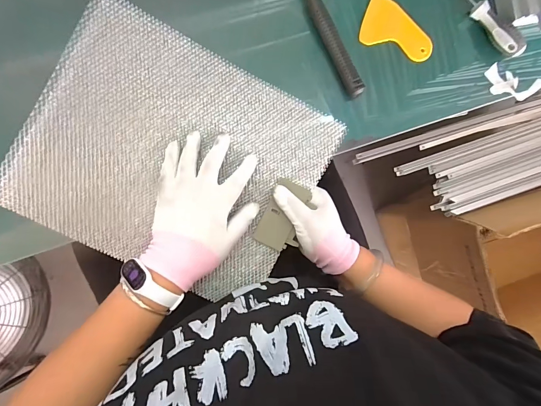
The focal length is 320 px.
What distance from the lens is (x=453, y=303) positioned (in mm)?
398

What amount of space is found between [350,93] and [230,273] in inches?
10.92

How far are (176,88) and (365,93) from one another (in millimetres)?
541

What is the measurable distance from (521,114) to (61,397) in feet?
2.796

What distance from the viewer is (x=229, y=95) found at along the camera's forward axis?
406 millimetres

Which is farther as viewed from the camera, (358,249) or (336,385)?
(358,249)

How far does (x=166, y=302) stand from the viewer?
0.341m

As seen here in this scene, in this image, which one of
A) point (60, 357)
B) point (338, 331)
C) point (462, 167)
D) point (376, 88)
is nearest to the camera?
point (338, 331)

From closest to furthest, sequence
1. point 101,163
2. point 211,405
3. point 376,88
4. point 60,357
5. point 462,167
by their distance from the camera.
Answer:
1. point 211,405
2. point 60,357
3. point 101,163
4. point 462,167
5. point 376,88

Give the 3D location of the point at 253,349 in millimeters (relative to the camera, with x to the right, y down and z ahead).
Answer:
(-13, 119, 260)

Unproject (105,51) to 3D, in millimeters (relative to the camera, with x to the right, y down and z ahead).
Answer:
(-191, -175, 376)

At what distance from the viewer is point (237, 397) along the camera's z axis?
0.750 ft

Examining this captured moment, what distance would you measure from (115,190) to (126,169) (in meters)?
0.029

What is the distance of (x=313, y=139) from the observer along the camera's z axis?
40.8 cm

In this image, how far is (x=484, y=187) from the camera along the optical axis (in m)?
0.632

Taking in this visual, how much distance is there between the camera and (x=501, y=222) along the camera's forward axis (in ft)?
1.857

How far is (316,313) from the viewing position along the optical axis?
274 mm

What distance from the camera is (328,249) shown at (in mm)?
386

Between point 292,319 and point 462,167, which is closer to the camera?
point 292,319

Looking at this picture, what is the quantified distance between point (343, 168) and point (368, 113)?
0.337 meters

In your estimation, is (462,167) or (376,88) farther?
(376,88)

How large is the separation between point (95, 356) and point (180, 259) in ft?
0.399

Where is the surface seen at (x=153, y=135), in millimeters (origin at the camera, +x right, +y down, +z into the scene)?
(-143, -83, 396)
